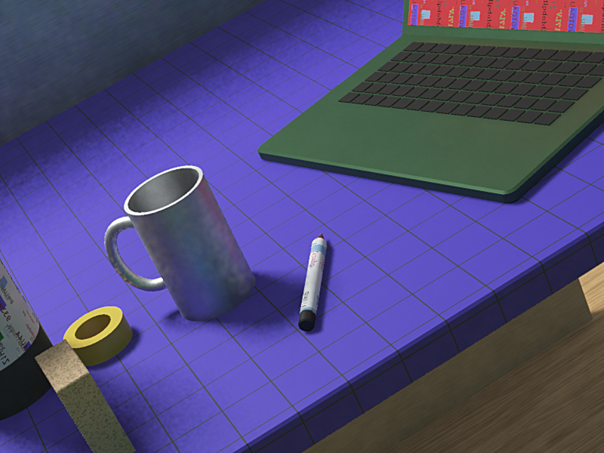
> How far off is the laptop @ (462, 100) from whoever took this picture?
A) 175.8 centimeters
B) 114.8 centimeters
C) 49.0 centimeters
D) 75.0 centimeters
B
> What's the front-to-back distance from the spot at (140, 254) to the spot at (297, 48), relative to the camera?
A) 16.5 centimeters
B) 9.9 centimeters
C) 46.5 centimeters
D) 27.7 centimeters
D
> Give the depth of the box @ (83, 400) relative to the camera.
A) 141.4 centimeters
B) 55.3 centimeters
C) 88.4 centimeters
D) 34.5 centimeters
C
